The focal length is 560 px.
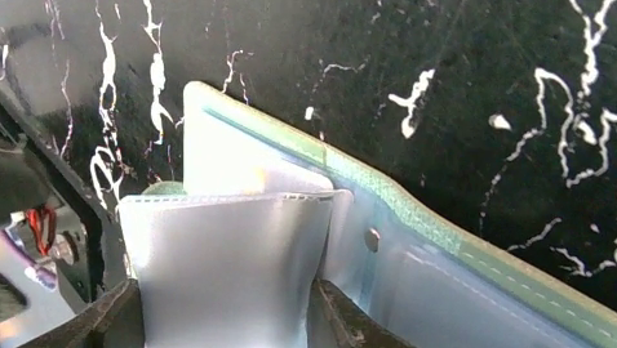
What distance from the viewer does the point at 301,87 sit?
0.146 meters

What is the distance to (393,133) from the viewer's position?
130 mm

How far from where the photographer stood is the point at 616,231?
0.336 ft

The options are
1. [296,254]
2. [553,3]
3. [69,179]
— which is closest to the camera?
[553,3]

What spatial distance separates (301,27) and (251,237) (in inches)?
2.06

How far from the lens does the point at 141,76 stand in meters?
0.199

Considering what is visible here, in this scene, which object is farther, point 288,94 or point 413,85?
point 288,94

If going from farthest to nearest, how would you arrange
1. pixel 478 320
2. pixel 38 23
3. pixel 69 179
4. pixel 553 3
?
pixel 69 179 > pixel 38 23 > pixel 478 320 > pixel 553 3

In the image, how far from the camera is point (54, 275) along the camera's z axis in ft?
1.188

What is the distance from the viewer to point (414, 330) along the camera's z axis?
132 mm

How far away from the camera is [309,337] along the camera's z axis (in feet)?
0.453

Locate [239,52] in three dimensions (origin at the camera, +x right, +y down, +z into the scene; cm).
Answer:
(-2.0, -3.4, 15.8)

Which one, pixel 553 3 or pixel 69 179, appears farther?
pixel 69 179

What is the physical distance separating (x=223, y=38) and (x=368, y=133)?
2.14 inches

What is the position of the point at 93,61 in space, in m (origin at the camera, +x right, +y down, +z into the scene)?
(-0.086, -0.045, 0.221)

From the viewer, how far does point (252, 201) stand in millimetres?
134

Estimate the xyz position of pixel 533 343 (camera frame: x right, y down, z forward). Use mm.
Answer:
(44, 33, 111)

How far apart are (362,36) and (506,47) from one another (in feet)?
0.108

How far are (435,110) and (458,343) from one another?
0.168 ft

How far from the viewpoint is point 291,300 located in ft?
0.477

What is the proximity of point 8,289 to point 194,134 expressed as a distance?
87mm

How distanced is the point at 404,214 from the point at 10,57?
24.9 centimetres

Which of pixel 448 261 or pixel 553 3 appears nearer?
pixel 553 3
